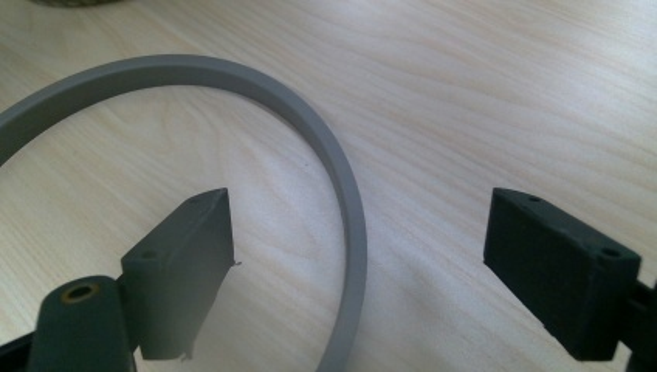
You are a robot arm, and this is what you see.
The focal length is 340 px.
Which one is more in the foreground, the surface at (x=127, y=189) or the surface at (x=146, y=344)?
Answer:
The surface at (x=146, y=344).
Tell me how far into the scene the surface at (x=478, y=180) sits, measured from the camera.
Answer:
Approximately 0.160 meters.
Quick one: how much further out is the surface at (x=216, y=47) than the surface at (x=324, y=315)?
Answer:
Approximately 0.064 meters.
